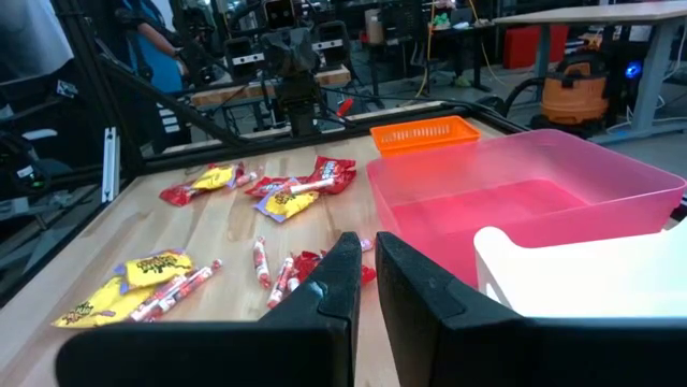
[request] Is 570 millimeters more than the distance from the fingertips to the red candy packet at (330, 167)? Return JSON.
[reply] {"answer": true}
